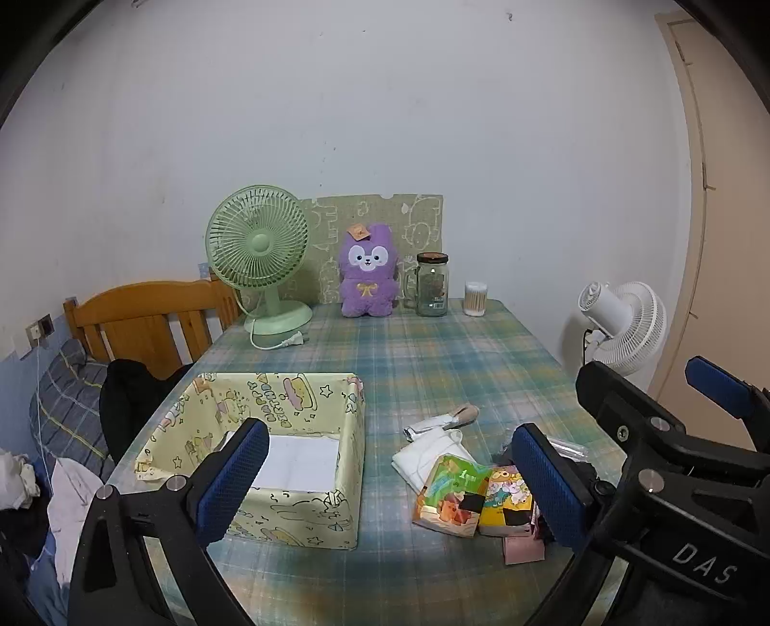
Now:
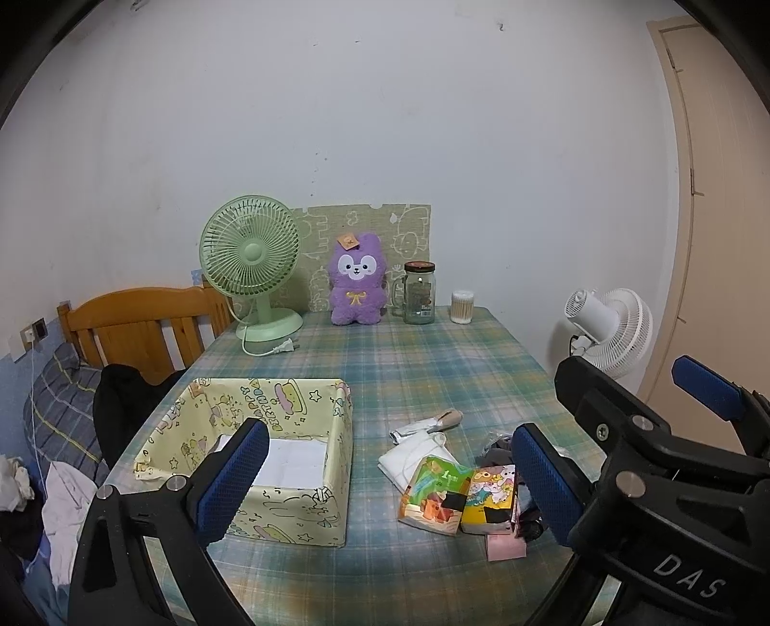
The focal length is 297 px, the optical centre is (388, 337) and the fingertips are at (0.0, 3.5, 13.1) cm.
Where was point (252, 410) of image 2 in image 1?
[259, 405]
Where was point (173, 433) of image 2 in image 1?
[176, 431]
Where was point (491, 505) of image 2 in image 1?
[510, 506]
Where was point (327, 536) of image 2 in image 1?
[338, 539]
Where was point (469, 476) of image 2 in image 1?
[488, 476]
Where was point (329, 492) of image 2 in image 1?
[342, 495]
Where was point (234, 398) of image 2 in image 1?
[240, 393]
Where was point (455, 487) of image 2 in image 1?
[473, 487]
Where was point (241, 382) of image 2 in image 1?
[248, 377]
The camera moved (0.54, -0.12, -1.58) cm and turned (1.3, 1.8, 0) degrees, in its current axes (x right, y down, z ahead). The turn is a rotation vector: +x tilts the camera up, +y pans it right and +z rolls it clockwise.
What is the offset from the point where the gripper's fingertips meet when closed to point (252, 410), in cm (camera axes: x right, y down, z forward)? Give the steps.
Match in image 1: (259, 405)
Lens distortion: too large to triangulate
Depth ~ 32.5 cm
Right of the camera ~ -16.4 cm
Down from the camera ~ 8.8 cm
Offset = (right, down, depth) - fingertips = (-16.4, 8.8, 32.5) - (0.0, 3.5, 13.1) = (-16.4, 5.3, 19.4) cm
If I closed now, would that point be between the fingertips? no
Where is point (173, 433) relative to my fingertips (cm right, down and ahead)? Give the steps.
Match in image 1: (176, 431)
Lens distortion: too large to triangulate
Depth ~ 24.6 cm
Right of the camera ~ -23.3 cm
Down from the camera ~ 10.4 cm
Offset = (right, down, depth) - fingertips = (-23.3, 10.4, 24.6) - (0.0, 3.5, 13.1) = (-23.3, 6.9, 11.5) cm
If I closed now, would that point be between the fingertips? no
